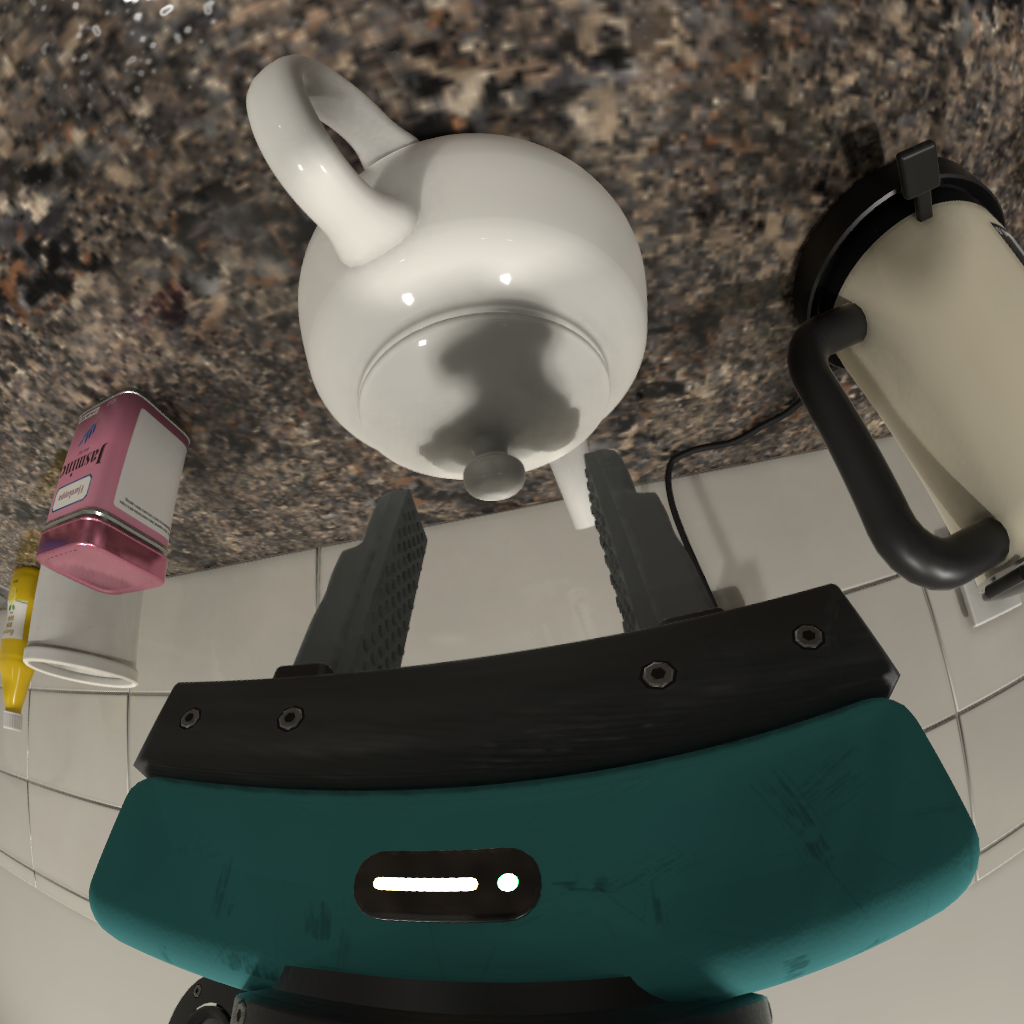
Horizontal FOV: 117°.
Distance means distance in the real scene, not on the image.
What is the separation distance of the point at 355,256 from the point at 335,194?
0.073ft

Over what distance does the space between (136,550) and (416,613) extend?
10.44 inches

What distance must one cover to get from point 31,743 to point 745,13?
1083 millimetres

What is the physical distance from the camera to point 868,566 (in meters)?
0.40

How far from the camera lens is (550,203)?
127 mm

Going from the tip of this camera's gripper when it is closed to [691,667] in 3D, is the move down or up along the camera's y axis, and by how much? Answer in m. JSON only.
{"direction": "down", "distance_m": 0.023}

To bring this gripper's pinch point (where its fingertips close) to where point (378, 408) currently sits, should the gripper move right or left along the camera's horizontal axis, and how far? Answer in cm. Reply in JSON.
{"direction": "left", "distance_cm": 3.9}

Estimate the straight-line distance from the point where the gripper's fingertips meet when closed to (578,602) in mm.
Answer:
304

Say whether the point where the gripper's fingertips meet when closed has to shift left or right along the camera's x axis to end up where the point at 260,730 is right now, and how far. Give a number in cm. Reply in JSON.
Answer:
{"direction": "left", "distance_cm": 3.3}

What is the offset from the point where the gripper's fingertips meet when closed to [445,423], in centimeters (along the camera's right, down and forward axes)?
(-1.7, -2.3, -0.1)

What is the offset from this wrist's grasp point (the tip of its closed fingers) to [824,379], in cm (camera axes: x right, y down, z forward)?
(15.2, -5.9, 4.8)

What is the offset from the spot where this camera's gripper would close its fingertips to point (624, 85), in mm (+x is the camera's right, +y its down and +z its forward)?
(51, -178, 2)

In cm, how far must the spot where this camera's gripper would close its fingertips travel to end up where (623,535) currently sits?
5.5

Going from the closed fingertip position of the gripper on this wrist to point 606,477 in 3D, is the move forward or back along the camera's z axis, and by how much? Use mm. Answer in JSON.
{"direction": "back", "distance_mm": 24}

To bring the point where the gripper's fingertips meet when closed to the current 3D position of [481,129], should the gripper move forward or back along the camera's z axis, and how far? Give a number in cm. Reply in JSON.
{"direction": "forward", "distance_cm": 1.9}

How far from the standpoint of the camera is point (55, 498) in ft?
0.76

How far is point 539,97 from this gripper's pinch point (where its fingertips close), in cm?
17.1

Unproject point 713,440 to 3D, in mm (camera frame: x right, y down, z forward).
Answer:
(181, -64, 423)

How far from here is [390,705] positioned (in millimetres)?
62

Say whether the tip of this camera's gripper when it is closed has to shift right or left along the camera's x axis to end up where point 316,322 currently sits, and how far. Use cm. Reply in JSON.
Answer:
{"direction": "left", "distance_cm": 5.9}
